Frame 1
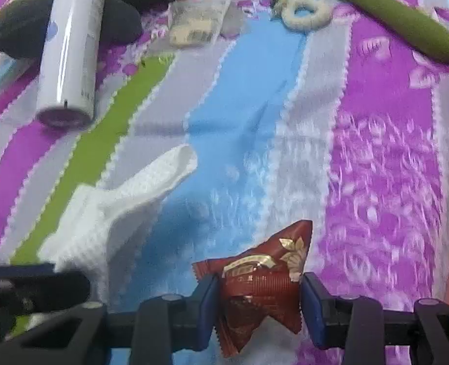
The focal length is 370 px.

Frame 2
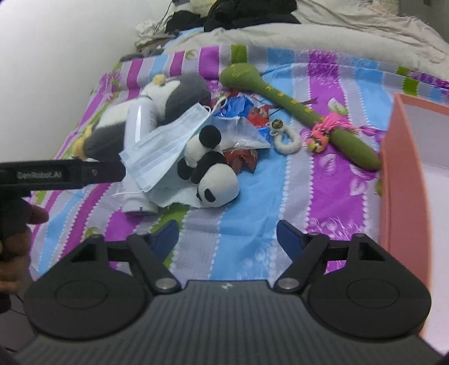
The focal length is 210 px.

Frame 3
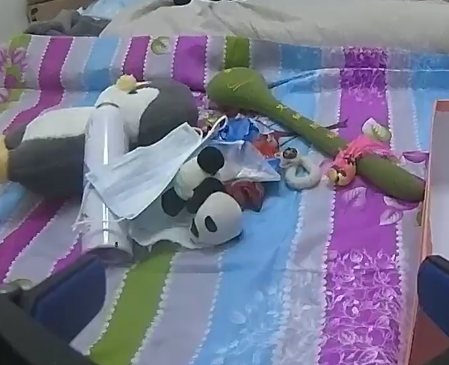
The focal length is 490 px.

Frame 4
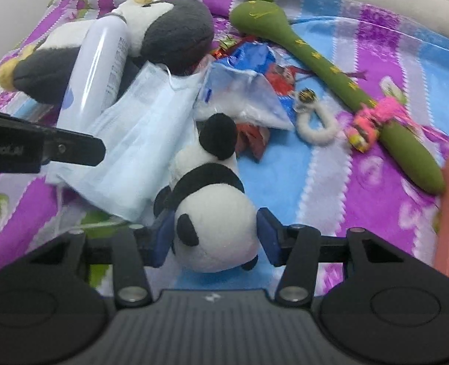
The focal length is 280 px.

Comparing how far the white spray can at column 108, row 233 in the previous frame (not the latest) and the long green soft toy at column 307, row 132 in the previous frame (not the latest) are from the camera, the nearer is the white spray can.
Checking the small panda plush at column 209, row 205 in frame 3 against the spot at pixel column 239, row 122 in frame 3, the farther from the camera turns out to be the spot at pixel column 239, row 122 in frame 3.
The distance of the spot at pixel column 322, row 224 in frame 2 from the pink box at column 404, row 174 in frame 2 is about 5 inches.
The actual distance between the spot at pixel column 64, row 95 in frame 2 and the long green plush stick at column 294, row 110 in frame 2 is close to 52 inches.
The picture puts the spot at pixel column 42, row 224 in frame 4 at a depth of 9 inches.
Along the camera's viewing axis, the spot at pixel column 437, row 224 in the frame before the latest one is 20 inches out.
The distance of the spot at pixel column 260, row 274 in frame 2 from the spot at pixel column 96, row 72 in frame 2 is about 63 inches.
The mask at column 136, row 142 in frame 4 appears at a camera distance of 10 inches.
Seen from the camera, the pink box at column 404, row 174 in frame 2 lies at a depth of 6 inches.
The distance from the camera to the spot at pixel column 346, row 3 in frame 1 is 14 inches.
